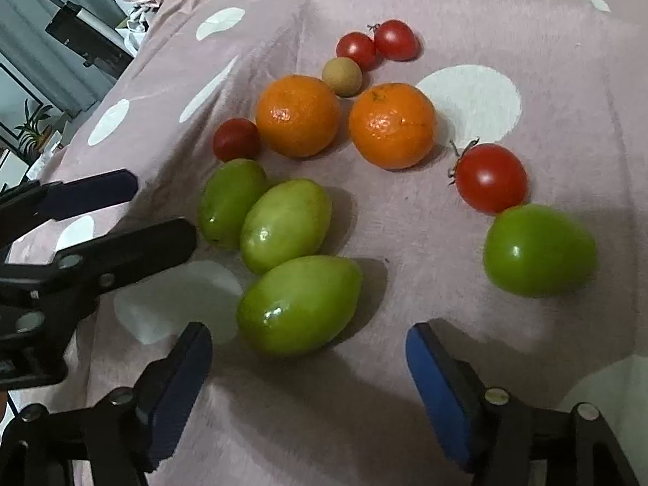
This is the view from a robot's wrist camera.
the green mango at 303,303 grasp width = 33 mm
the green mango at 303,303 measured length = 49 mm
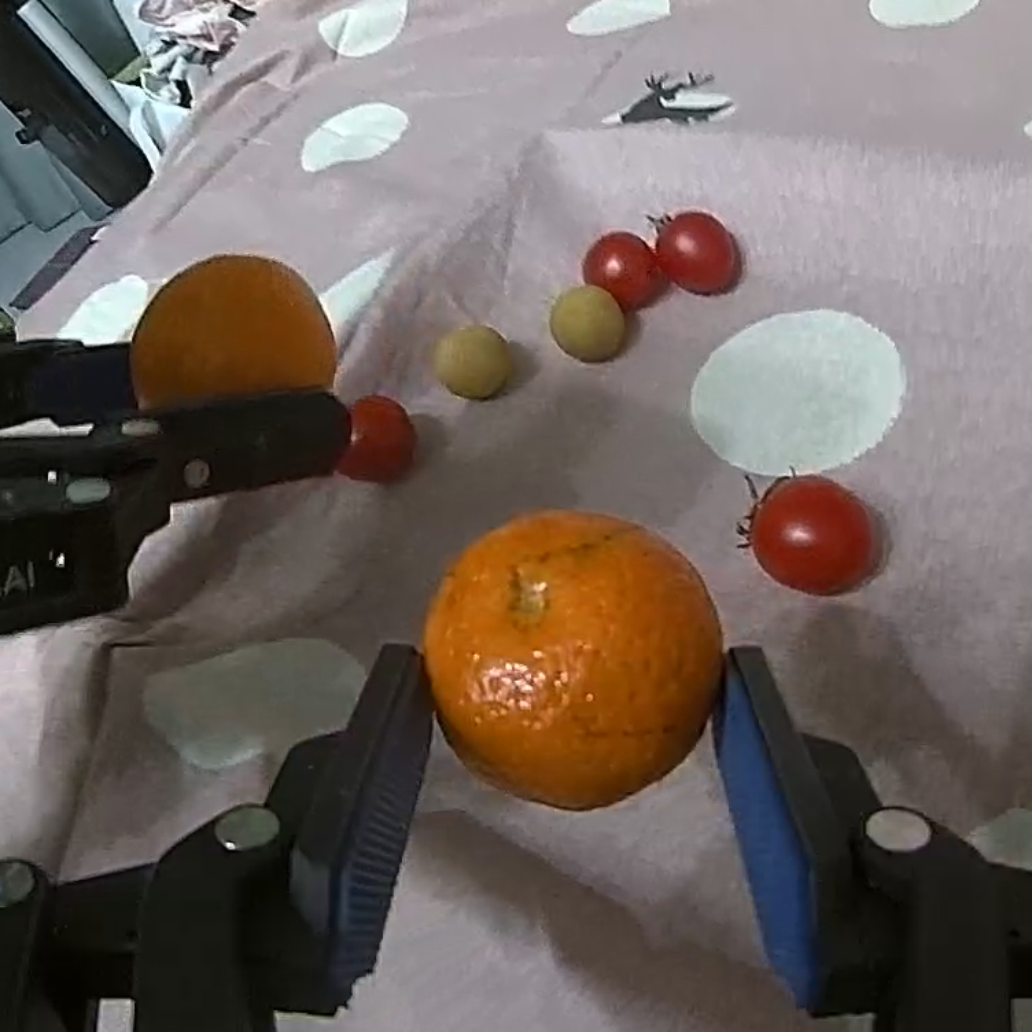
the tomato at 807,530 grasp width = 34 mm
